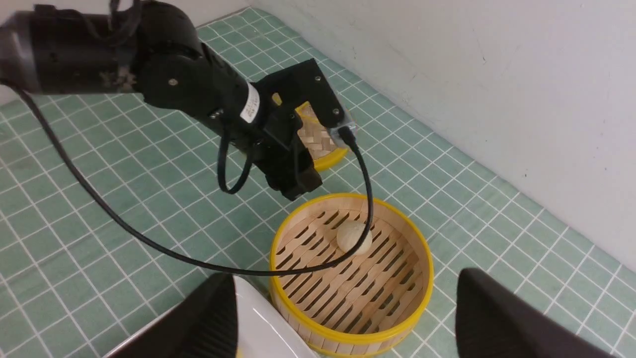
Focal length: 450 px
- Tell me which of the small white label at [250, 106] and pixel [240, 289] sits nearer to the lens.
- The small white label at [250, 106]
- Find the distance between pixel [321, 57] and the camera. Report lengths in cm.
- ~99.5 centimetres
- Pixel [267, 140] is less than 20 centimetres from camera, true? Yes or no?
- No
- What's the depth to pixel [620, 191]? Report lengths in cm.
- ~67.8 centimetres
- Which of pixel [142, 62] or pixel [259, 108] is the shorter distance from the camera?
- Pixel [142, 62]
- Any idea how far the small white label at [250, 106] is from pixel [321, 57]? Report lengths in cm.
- ~64.1 centimetres
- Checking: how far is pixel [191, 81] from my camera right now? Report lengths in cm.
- ~33.5 centimetres
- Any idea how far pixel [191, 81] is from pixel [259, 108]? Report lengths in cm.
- ~8.3 centimetres
